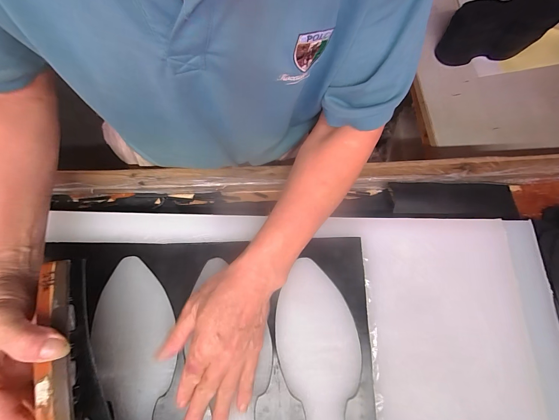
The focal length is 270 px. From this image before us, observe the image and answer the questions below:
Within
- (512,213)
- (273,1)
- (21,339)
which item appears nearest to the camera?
(273,1)

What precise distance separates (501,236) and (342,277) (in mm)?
231

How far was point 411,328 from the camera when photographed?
1.078 feet

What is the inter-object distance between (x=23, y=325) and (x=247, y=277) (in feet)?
0.606

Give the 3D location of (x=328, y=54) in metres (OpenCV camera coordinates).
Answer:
(0.047, -0.149, 0.254)

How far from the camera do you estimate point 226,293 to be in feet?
0.937

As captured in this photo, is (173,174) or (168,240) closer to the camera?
(168,240)

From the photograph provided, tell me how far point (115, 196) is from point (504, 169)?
616 millimetres

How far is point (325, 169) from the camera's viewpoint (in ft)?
0.997

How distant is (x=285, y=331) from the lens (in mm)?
328

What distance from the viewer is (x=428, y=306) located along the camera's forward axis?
33.5cm

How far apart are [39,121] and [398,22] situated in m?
0.392

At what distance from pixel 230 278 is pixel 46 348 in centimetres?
15.5

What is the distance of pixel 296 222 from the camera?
301mm

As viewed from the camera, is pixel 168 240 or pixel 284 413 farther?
pixel 168 240

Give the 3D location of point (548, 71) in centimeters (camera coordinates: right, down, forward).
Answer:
(79.7, -41.1, 78.0)

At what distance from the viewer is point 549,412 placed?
0.312 m

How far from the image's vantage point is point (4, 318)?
22.0 cm

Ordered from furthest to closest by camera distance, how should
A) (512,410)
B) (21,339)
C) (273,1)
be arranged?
(512,410) → (21,339) → (273,1)

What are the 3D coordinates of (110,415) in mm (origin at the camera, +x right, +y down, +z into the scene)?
(-180, 218, 297)

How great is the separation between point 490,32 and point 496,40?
25 mm

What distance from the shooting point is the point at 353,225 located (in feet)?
1.198

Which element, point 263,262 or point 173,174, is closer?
point 263,262
